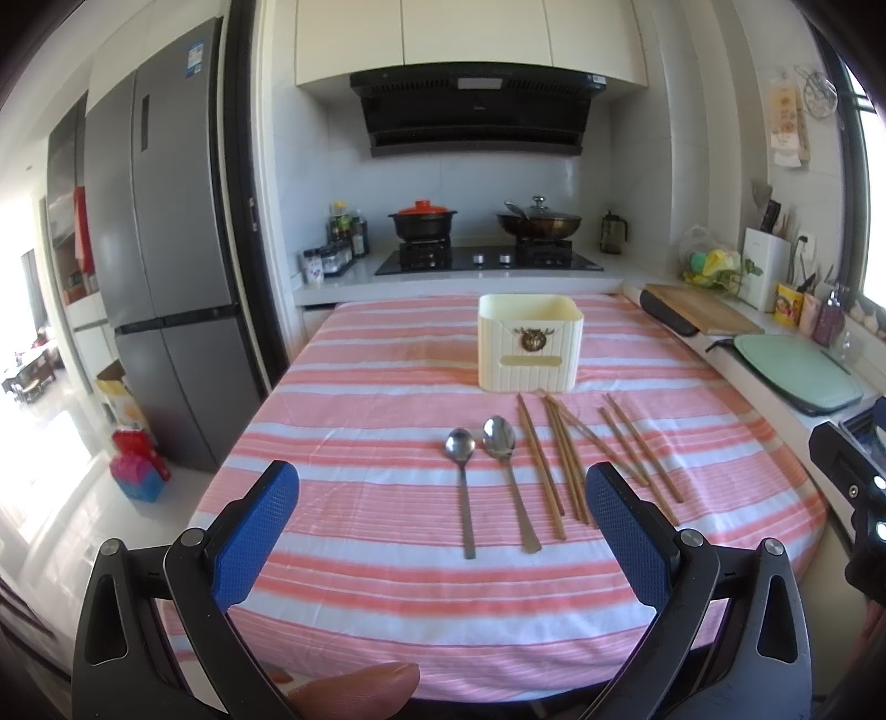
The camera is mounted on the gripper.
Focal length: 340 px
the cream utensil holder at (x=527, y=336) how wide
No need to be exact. Approximately 16cm
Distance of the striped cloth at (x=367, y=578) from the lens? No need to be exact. Approximately 27cm
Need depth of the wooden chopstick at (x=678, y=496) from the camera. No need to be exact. Approximately 31cm
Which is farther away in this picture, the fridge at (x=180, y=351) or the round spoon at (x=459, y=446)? The fridge
